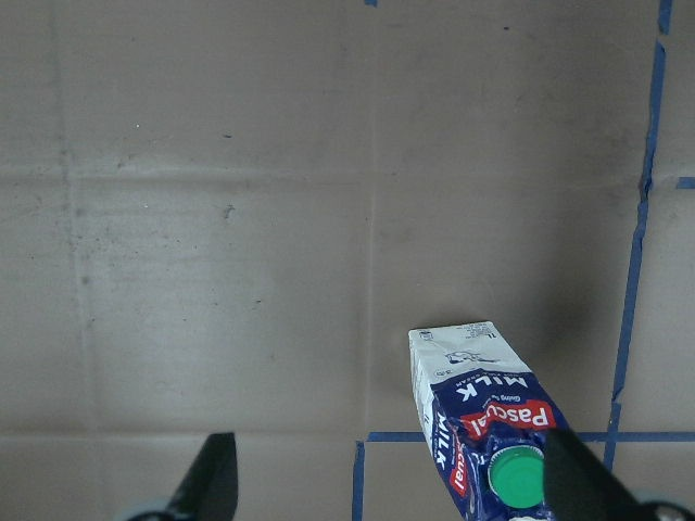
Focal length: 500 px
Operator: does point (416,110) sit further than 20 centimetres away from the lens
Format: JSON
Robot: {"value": true}
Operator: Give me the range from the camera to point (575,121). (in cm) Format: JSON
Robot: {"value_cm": 41.5}
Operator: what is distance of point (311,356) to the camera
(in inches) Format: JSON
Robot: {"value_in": 17.7}
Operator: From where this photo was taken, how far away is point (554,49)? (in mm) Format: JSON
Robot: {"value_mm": 403}
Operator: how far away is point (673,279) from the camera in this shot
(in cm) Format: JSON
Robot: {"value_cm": 44.3}
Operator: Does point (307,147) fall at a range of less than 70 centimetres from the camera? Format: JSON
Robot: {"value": true}
